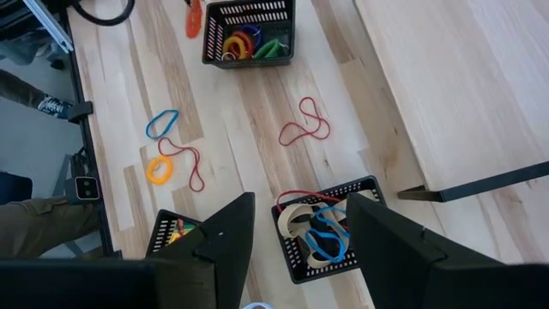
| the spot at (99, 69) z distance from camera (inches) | 23 |
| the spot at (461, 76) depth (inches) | 11 |
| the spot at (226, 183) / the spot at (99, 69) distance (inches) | 15 |
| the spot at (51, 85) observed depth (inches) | 64 |
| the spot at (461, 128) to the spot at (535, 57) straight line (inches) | 4 |
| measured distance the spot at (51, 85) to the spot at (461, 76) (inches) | 81 |
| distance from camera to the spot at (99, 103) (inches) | 22 |
